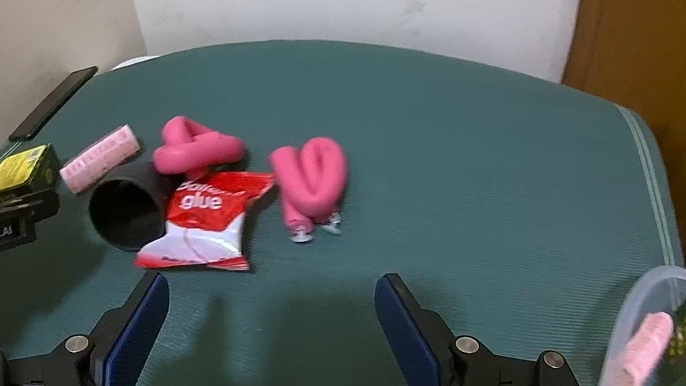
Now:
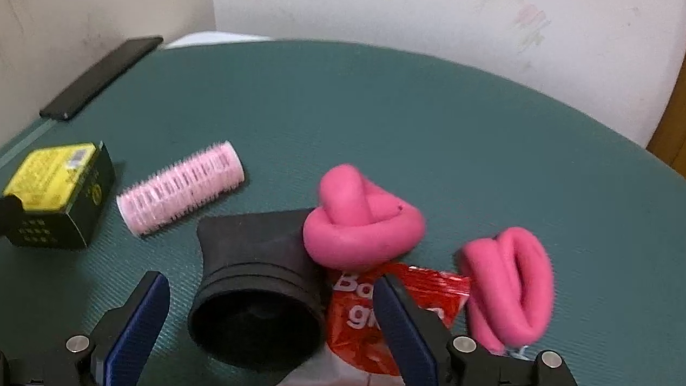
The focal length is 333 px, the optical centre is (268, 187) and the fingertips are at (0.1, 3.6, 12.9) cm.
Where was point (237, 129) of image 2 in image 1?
[142, 120]
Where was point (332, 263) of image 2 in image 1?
[168, 170]
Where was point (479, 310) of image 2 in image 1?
[284, 195]
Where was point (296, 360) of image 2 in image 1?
[153, 237]
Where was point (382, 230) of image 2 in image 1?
[197, 146]
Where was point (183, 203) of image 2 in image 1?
[100, 166]
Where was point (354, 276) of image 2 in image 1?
[189, 182]
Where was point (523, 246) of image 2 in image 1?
[320, 148]
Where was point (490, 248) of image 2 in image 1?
[286, 151]
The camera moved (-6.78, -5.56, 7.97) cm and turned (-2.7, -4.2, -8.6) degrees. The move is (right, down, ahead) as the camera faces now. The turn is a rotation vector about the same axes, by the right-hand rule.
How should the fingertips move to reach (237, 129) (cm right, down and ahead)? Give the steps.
Match in image 1: (142, 120)
Lens distortion: too large to triangulate
Estimated depth ≈ 22.3 cm
Right of the camera = (x − centre x) × depth ÷ focal length = (237 − 268) × 22.3 ÷ 333 = -2.1 cm
Down from the camera = (y − centre y) × depth ÷ focal length = (129 − 187) × 22.3 ÷ 333 = -3.9 cm
Offset = (right, down, depth) − fingertips = (-2.1, -3.9, 22.3) − (0.1, 3.6, 12.9) = (-2.2, -7.5, 9.4) cm
Would the fingertips close on that exact spot? no
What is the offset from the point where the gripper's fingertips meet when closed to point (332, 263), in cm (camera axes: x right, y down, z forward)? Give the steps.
Match in image 1: (168, 170)
Lens distortion: small
Corrected for the turn = (168, 170) rotated by (2.7, 4.2, 8.6) degrees = (198, 142)
Disparity in x = 198 − 332 = -134 px
Pixels from centre = 198 − 268 = -70 px
Depth = (focal length × move right − pixels from centre × move ahead) ÷ disparity = (333 × (-6.78) − (-70) × 7.97) ÷ (-134) = (-2257.74 − (-557.9)) ÷ (-134) = -1699.84 ÷ (-134) = 12.7 cm
Right of the camera = (x − centre x) × depth ÷ focal length = (332 − 268) × 12.7 ÷ 333 = 2.4 cm
Down from the camera = (y − centre y) × depth ÷ focal length = (263 − 187) × 12.7 ÷ 333 = 2.9 cm
Offset = (right, down, depth) − fingertips = (2.4, 2.9, 12.7) − (0.1, 3.6, 12.9) = (2.3, -0.7, -0.2) cm
Would the fingertips close on that exact spot? maybe
